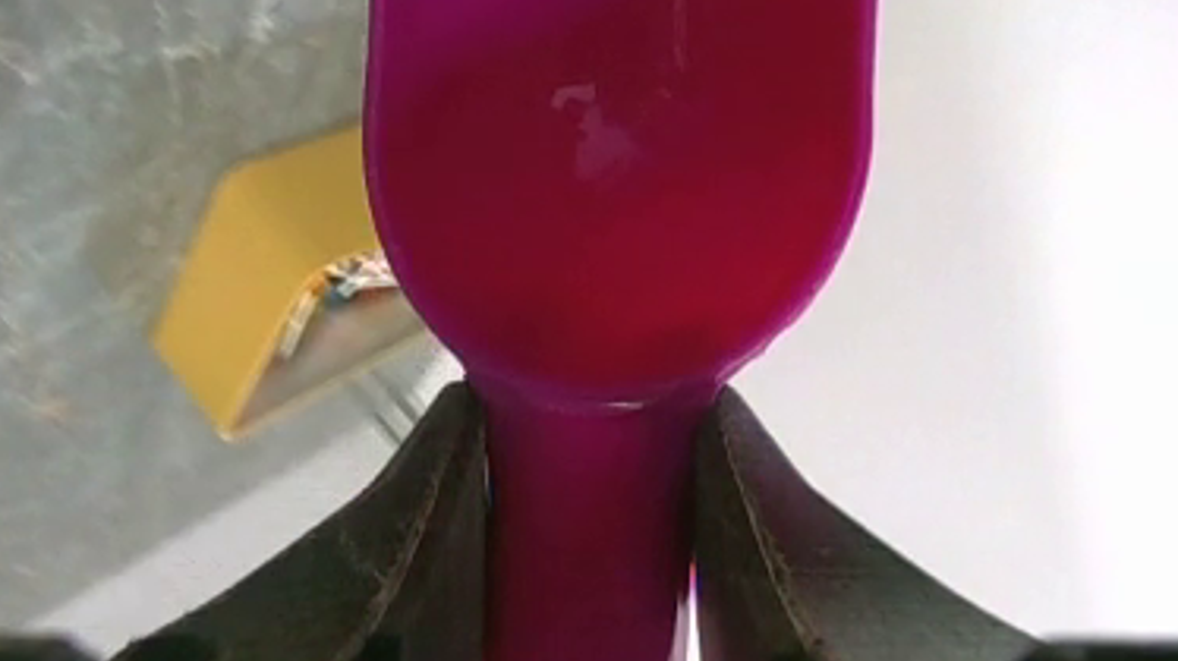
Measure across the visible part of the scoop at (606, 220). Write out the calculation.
Real size ≈ 4.7 cm
Edges: (374, 211), (847, 231)
Apparent size = √((847 - 374)² + (231 - 211)²) = 473 px
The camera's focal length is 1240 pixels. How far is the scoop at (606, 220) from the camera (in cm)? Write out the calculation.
Depth = focal length × real size / apparent size = 1240 × 4.7 / 473 = 12.3 cm
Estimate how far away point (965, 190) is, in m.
0.595
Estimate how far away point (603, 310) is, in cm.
12.0
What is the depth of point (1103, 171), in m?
0.551
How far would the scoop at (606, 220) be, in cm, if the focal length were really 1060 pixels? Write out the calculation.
Depth = focal length × real size / apparent size = 1060 × 4.7 / 473 = 10.5 cm
